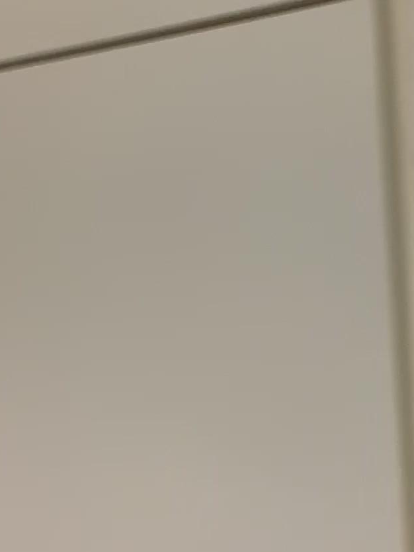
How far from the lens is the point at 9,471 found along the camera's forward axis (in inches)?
38.8

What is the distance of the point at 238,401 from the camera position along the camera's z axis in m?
0.90

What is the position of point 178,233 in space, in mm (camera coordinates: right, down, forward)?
(-25, -38, 946)

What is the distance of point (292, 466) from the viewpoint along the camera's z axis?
0.87 metres

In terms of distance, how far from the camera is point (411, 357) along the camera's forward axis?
2.68 feet

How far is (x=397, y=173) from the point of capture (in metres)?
0.85

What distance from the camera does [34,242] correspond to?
1012 mm

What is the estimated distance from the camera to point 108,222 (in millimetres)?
979

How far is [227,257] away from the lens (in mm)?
921

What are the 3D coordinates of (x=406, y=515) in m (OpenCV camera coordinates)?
(0.16, 0.19, 0.82)

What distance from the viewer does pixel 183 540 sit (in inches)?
35.4
